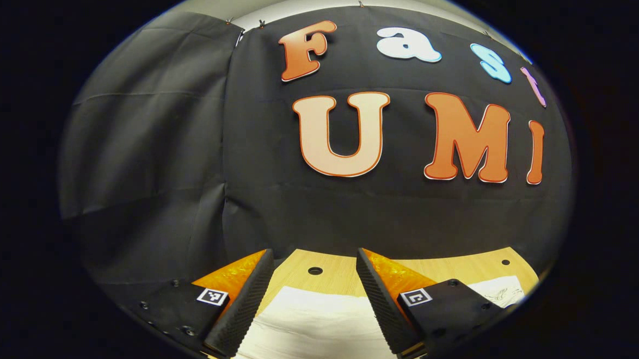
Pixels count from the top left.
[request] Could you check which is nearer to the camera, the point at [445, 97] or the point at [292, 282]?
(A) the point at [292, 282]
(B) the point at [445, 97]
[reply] (B) the point at [445, 97]
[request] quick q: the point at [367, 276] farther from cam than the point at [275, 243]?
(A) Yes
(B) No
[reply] (B) No
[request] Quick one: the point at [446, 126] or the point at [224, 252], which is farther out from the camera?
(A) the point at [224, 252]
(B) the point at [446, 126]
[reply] (A) the point at [224, 252]
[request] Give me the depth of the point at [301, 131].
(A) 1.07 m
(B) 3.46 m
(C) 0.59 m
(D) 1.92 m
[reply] (C) 0.59 m
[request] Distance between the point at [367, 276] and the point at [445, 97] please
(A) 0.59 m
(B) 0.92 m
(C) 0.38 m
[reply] (A) 0.59 m
